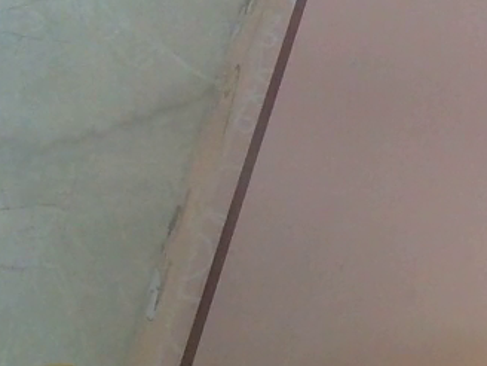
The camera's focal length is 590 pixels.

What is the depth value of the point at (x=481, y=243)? 3.7 inches.
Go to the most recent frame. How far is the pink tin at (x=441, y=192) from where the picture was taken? 3.7 inches.
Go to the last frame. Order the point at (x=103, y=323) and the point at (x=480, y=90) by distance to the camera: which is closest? The point at (x=480, y=90).
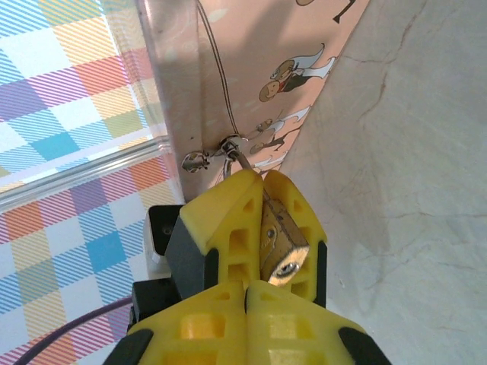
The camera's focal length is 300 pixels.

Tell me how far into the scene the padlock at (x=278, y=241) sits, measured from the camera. 4.5 inches.
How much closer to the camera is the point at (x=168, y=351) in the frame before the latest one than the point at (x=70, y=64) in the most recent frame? 19.6 inches.
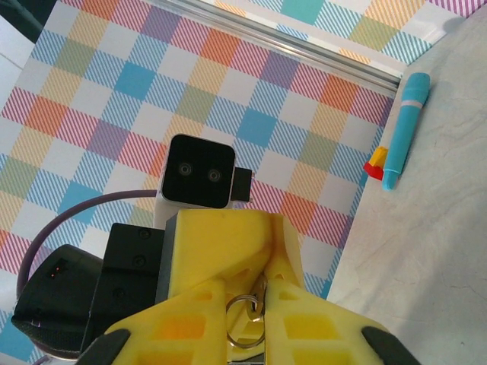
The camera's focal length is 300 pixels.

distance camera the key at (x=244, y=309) 3.7 inches.
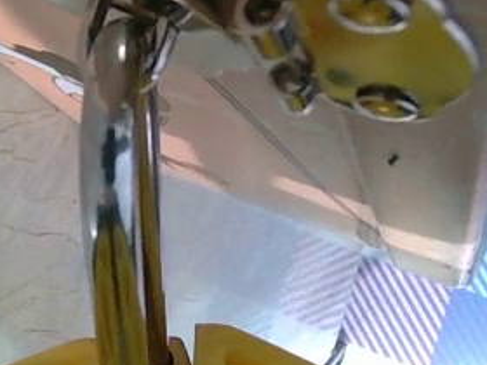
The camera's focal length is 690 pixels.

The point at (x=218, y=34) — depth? 2.2 inches.
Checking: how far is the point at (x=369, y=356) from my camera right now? 27.8 inches.
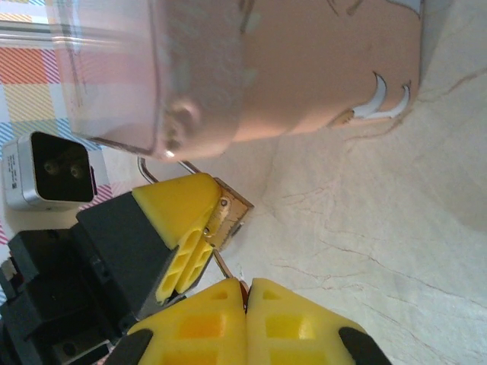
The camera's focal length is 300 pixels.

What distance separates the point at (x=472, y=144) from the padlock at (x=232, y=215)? 3.9 inches.
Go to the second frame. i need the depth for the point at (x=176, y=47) 3.3 inches.
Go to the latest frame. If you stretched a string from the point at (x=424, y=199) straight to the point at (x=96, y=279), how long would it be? 5.7 inches.
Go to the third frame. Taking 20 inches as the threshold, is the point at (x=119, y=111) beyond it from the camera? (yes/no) Yes.
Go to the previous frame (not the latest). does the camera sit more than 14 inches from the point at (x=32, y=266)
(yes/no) No.
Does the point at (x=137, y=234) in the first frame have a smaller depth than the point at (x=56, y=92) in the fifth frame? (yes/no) Yes.
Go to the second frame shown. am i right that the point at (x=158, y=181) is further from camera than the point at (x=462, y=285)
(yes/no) Yes.
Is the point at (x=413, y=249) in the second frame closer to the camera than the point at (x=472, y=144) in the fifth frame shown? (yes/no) No.
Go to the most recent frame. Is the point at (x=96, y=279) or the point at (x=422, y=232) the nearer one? The point at (x=422, y=232).
